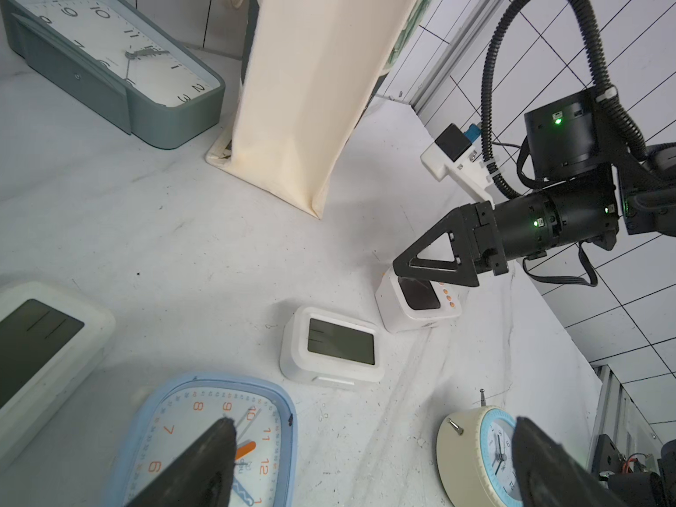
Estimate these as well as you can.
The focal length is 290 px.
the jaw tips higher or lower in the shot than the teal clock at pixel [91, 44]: lower
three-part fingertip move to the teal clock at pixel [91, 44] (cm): 23.2 to the left, then 13.0 up, then 23.6 forward
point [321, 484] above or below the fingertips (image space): below
